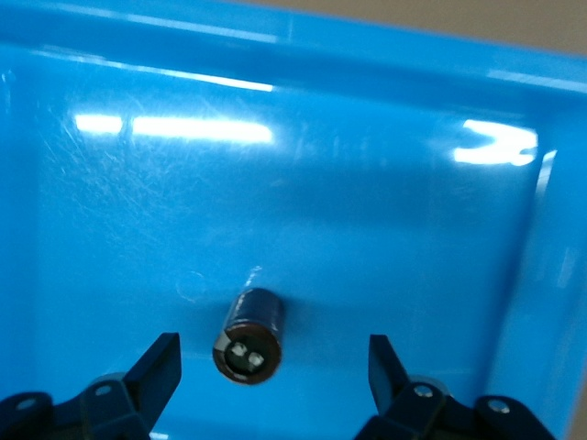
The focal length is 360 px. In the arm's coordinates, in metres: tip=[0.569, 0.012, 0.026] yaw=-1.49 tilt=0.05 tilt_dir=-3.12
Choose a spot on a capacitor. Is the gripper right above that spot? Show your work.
Capacitor: pixel (248, 347)
Spot straight below the gripper: (274, 358)
Error right in the image ~ -0.010 m
Error up in the image ~ 0.010 m
Image right, in the arm's axes = (cos(yaw), sin(yaw)) = (cos(-1.49), sin(-1.49)) = (0.081, -0.997)
Image up, in the arm's axes = (-sin(yaw), cos(yaw)) = (0.997, 0.081)
Move = error right * image right + error up * image up = -0.010 * (0.081, -0.997) + 0.010 * (0.997, 0.081) = (0.009, 0.011) m
Goal = tip + move = (0.569, 0.012) + (0.009, 0.011) = (0.578, 0.023) m
Distance to move = sqrt(0.009**2 + 0.011**2) = 0.014 m
Lined up (within 0.02 m)? 0.014 < 0.02, so yes
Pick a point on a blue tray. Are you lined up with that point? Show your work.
Blue tray: pixel (203, 150)
Spot straight below the gripper: (274, 358)
Error right in the image ~ -0.034 m
Error up in the image ~ 0.096 m
Image right, in the arm's axes = (cos(yaw), sin(yaw)) = (cos(-1.49), sin(-1.49)) = (0.081, -0.997)
Image up, in the arm's axes = (-sin(yaw), cos(yaw)) = (0.997, 0.081)
Move = error right * image right + error up * image up = -0.034 * (0.081, -0.997) + 0.096 * (0.997, 0.081) = (0.093, 0.042) m
Goal = tip + move = (0.569, 0.012) + (0.093, 0.042) = (0.662, 0.054) m
Distance to move = sqrt(0.093**2 + 0.042**2) = 0.102 m
Lined up (within 0.02 m)? 0.102 >= 0.02, so no
